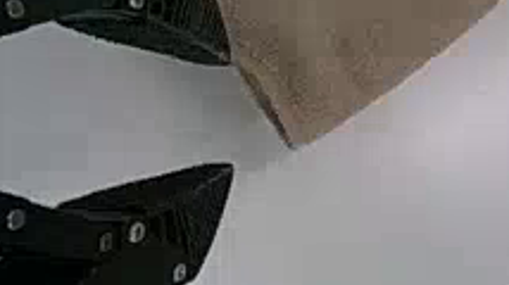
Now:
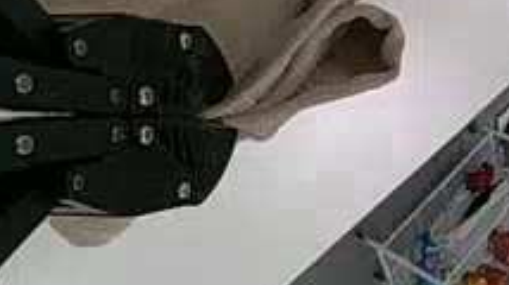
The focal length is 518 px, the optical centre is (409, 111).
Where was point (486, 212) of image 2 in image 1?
out of view
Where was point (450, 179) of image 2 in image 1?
out of view
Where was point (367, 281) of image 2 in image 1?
out of view
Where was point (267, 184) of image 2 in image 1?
[495, 195]
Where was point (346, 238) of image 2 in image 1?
hidden
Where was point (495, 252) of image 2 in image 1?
out of view
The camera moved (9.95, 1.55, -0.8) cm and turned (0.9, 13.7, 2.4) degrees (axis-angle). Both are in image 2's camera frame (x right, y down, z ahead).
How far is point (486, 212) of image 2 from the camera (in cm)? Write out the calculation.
Match in image 1: out of view, so can't triangulate
Depth ≈ 215.8 cm
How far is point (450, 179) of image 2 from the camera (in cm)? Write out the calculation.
Match in image 1: out of view, so can't triangulate
Depth ≈ 211.4 cm
